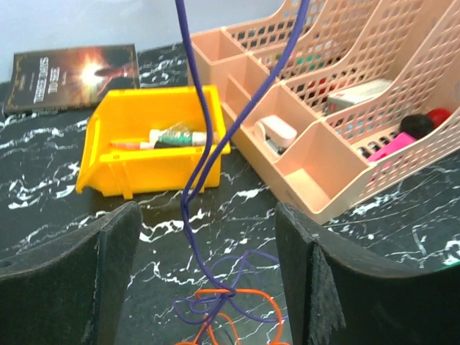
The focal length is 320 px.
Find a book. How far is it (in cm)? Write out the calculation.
Location: (64, 78)
Endpoints: (10, 85), (138, 73)
Size in the image = √((138 - 10)² + (85 - 73)²) = 129 px
Actual size ≈ 20.6 cm
Depth = focal length · actual size / size in the image = 320 · 20.6 / 129 = 51.1 cm
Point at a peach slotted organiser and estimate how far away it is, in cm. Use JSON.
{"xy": [444, 43], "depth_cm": 39.8}
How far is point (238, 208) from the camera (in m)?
0.397
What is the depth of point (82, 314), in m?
0.085
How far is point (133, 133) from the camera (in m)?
0.453
